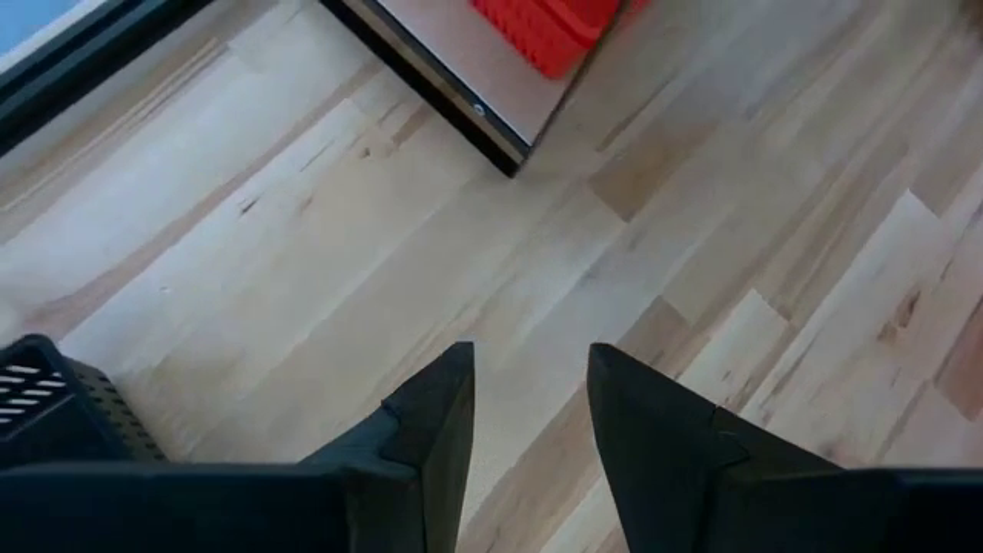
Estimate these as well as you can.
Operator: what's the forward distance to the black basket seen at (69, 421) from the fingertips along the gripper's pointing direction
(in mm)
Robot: 116 mm
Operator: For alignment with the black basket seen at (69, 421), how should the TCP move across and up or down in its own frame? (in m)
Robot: 0.23 m left / 0.10 m down
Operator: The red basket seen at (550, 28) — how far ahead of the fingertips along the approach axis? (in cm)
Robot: 17 cm
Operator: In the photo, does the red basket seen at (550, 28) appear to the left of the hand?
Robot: nope
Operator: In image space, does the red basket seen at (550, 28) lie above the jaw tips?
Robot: yep
